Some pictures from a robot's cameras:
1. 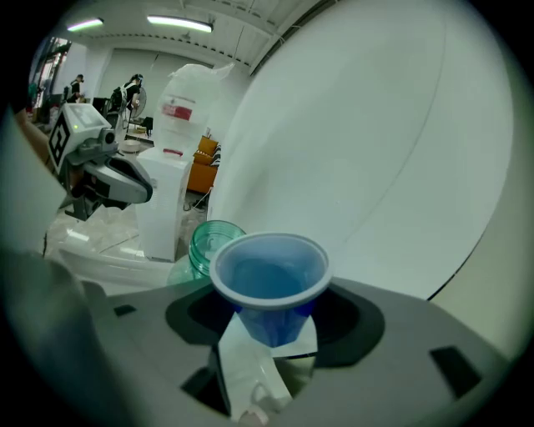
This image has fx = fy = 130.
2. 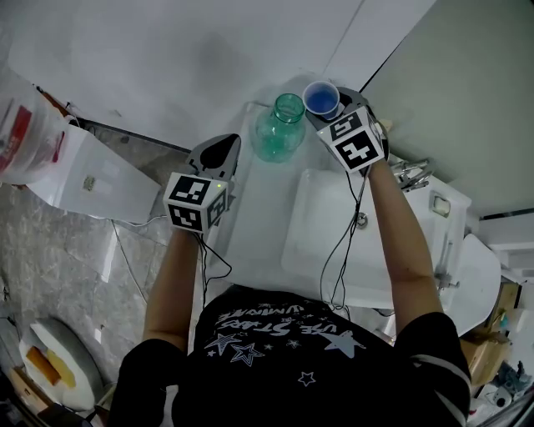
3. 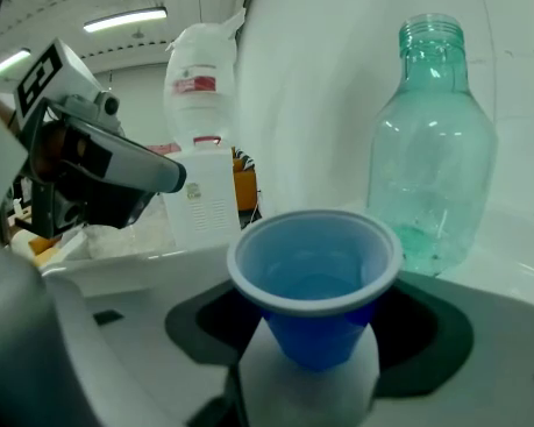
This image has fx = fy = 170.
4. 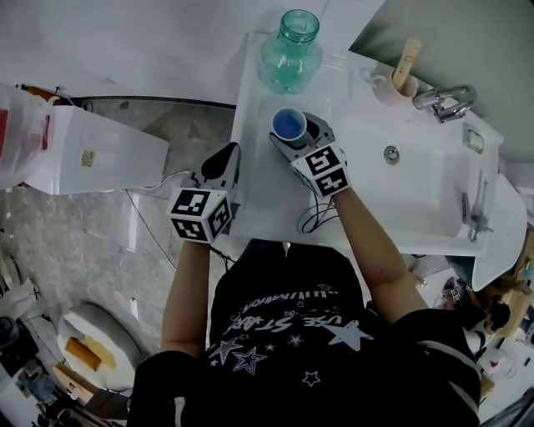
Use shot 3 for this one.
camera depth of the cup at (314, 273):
11.0 cm
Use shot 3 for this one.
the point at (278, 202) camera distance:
109.2 cm
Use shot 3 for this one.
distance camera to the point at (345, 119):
36.0 cm
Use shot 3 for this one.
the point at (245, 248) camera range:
9.2 cm
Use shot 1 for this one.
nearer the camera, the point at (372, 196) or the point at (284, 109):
The point at (372, 196)
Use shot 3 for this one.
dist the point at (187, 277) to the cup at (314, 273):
11.8 cm
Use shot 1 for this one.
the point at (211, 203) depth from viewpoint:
126.7 cm
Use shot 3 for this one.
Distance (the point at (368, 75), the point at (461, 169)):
32.1 cm
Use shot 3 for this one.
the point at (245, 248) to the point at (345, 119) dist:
41.6 cm
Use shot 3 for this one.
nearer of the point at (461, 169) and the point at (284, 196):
The point at (461, 169)
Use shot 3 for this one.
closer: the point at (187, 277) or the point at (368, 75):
The point at (187, 277)
